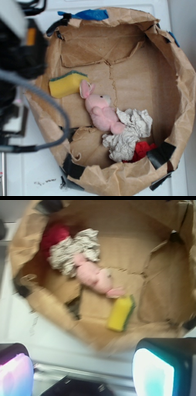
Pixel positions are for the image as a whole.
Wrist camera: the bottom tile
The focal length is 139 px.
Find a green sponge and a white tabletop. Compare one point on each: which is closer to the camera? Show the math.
Green sponge: at (121, 314), depth ≈ 20.9 cm
White tabletop: at (22, 326), depth ≈ 27.4 cm
Compare the depths: 20.9 < 27.4
Closer: green sponge
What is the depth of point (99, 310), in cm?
24.8
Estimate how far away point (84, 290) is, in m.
0.254
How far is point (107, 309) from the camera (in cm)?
24.6
